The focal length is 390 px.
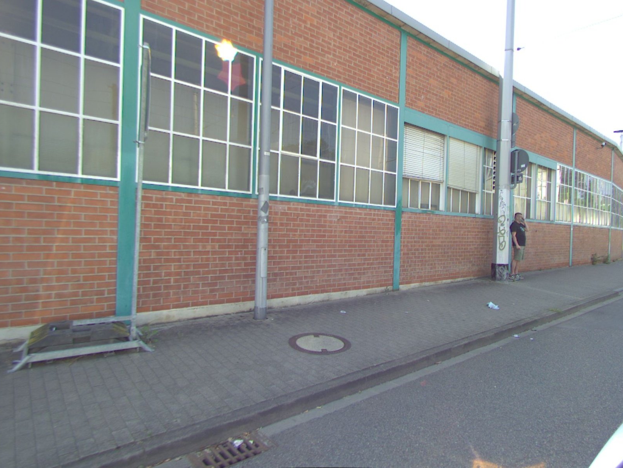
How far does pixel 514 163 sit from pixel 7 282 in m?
10.2

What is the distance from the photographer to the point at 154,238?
4931 millimetres

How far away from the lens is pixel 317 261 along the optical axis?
6516 mm

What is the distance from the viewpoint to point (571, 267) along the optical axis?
13197 mm

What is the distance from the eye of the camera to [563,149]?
1297 cm

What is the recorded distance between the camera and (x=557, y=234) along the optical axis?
42.4 ft

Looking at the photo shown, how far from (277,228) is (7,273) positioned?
3.25 metres

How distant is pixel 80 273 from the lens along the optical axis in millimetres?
4437

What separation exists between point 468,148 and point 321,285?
17.9ft

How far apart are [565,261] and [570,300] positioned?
23.0ft

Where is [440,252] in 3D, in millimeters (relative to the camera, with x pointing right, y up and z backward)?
(2949, -394, -8689)

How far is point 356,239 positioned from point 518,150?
545 centimetres

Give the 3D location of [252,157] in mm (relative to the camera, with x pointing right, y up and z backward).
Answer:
(-853, 1076, -5700)

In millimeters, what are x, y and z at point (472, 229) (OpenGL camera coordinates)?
(4013, 98, -9497)

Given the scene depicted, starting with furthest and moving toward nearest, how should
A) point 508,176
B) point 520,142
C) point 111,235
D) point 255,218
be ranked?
point 520,142, point 508,176, point 255,218, point 111,235

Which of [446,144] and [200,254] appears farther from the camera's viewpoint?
[446,144]

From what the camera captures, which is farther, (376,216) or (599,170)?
(599,170)

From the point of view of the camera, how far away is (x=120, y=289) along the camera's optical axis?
15.3ft

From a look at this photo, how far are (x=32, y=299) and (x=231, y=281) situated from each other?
226 cm

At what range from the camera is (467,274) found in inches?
370

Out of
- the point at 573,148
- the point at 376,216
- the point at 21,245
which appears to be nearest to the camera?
the point at 21,245

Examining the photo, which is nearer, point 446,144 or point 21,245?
point 21,245

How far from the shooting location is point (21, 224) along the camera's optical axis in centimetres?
411
